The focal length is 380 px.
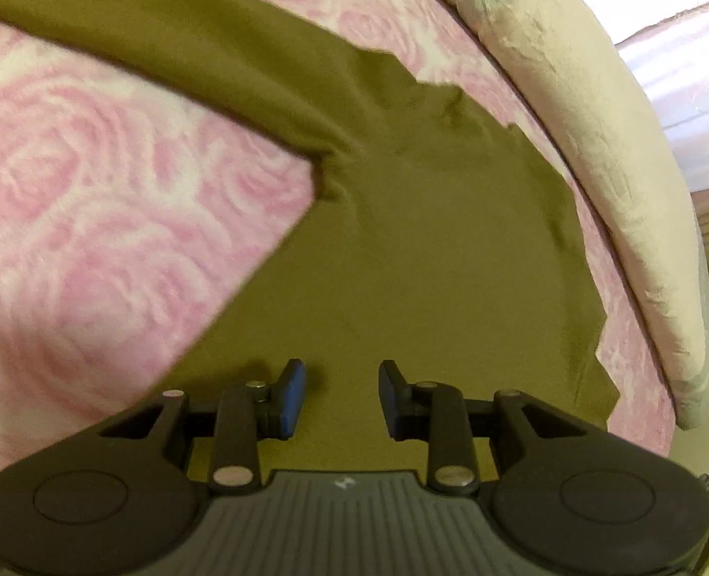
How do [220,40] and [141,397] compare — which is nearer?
[141,397]

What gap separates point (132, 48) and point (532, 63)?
0.428 metres

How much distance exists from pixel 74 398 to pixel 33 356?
28 mm

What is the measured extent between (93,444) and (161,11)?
24.7cm

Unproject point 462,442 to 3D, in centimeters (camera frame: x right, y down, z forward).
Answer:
(2.3, 3.3, 7.3)

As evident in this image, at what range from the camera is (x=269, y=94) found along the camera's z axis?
204 millimetres

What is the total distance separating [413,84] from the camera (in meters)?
0.281

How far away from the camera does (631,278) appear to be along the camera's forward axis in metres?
0.512

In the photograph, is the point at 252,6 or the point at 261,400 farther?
the point at 252,6

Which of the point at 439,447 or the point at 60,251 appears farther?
the point at 60,251

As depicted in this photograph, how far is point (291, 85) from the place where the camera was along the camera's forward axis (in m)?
0.217

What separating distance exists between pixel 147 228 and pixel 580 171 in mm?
517

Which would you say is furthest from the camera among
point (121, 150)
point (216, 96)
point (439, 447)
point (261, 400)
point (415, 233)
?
point (415, 233)

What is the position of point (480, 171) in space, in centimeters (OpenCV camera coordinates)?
(11.3, -10.4, 31.6)

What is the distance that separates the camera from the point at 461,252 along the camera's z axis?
28.1 centimetres

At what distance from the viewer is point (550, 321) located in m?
0.344

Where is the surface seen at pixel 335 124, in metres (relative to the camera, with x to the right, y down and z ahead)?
(-0.012, -0.106, 0.230)

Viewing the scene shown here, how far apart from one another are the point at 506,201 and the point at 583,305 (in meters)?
0.173

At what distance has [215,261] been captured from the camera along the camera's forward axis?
0.612 ft

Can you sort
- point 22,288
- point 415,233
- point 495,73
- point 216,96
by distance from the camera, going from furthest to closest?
point 495,73
point 415,233
point 216,96
point 22,288

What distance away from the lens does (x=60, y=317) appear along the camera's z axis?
13.7cm

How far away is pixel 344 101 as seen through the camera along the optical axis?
0.237 meters

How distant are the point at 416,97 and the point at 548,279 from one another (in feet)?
0.731
